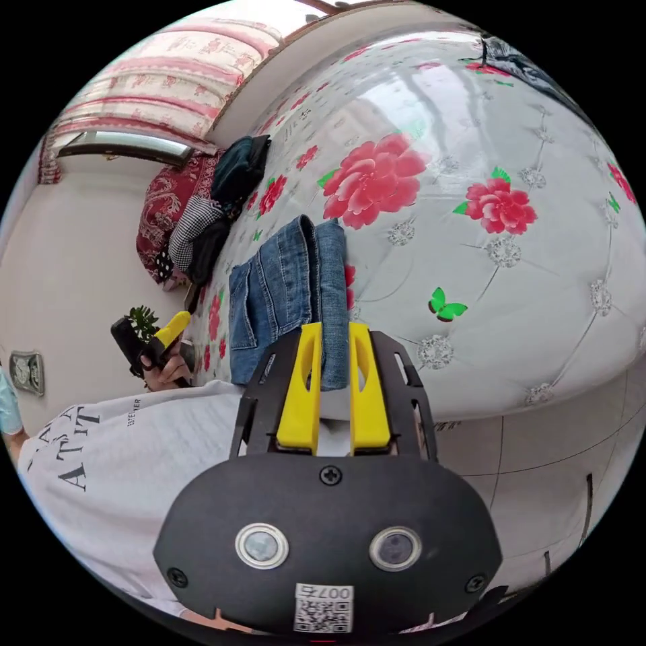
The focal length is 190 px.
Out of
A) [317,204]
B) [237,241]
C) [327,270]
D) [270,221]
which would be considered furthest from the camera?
[237,241]

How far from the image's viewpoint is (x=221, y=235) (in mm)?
1034

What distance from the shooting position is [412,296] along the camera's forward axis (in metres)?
0.269

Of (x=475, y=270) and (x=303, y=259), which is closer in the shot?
(x=475, y=270)

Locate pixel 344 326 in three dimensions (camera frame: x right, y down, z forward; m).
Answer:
(0.034, -0.006, 0.317)

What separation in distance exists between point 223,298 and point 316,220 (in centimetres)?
73.2

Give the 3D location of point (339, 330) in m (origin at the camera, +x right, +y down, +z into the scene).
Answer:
(0.025, 0.001, 0.320)

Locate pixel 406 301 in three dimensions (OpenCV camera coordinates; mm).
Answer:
(128, -44, 277)

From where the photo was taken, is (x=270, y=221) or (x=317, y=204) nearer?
(x=317, y=204)

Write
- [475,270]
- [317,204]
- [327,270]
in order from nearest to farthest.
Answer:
1. [475,270]
2. [327,270]
3. [317,204]

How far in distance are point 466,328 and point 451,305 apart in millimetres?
39

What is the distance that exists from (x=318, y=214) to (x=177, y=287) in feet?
7.139

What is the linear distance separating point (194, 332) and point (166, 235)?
1.003 metres

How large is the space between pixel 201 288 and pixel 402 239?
5.583ft

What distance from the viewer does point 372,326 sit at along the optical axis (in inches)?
12.46

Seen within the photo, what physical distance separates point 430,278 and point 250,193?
113.6cm

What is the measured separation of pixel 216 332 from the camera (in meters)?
0.994

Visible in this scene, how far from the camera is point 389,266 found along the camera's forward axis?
300 mm

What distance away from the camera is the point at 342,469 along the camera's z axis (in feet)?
0.156

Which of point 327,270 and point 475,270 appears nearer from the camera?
point 475,270

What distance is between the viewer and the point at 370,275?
32.6 cm

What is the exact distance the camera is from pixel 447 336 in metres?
0.230

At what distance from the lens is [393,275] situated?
294 millimetres
